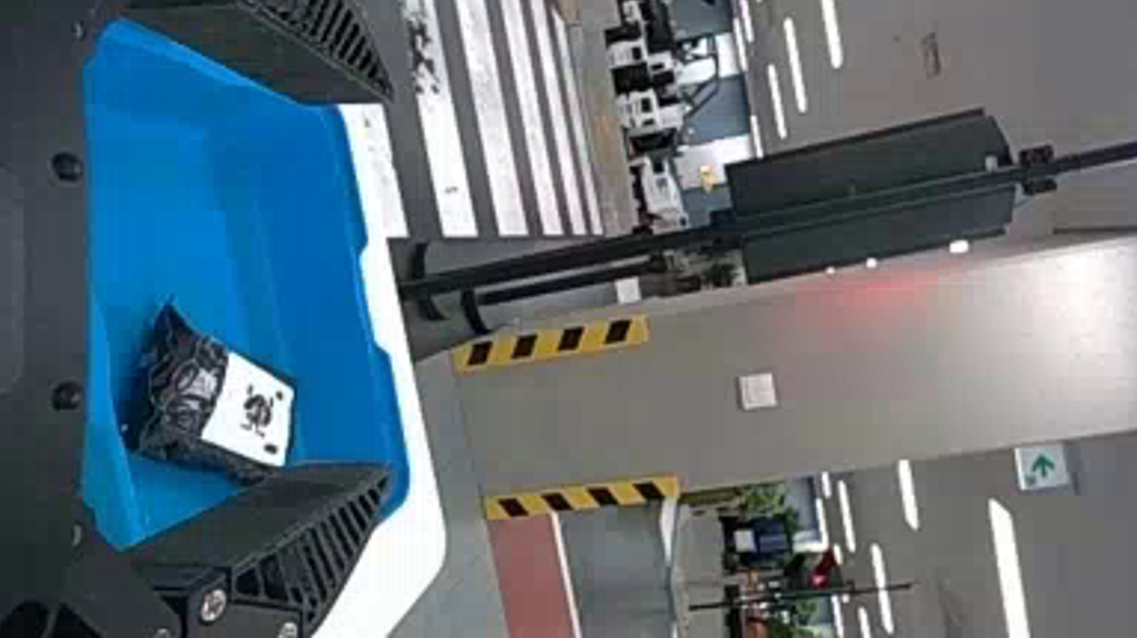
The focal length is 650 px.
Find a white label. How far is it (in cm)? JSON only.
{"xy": [247, 425], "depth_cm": 39.7}
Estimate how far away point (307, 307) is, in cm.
49.6
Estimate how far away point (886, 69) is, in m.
5.173
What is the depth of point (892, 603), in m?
7.430
